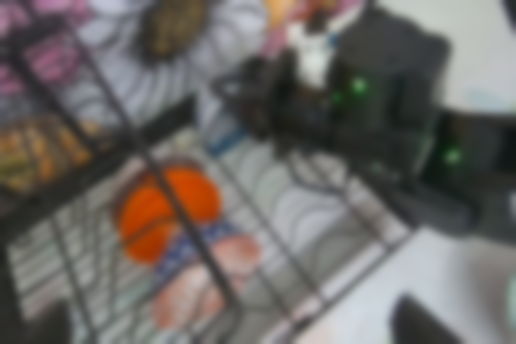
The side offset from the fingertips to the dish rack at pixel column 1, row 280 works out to 26.3 cm to the left.
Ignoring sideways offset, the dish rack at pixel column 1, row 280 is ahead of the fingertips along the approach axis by 20.7 cm.
